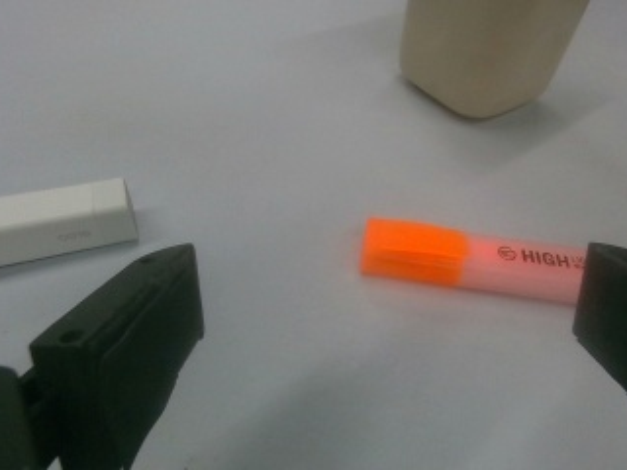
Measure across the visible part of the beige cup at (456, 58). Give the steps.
Real span ≈ 9.4 cm
Opposite edges: (400, 58), (559, 58)
Apparent span = 559 − 400 = 159 px
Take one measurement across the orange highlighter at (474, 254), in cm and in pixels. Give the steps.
Real span ≈ 2.2 cm
Opposite edges: (469, 287), (477, 235)
Apparent span = √((477 − 469)² + (287 − 235)²) = 53 px
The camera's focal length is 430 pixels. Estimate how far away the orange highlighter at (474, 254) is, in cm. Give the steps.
Distance from the camera = focal length × real span / apparent span = 430 × 2.2 / 53 = 17.8 cm
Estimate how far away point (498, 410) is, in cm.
14.2
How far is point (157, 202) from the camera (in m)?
0.191
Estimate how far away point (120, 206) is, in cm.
16.1
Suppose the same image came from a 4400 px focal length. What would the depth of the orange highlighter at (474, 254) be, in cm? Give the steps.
Distance from the camera = focal length × real span / apparent span = 4400 × 2.2 / 53 = 182.6 cm
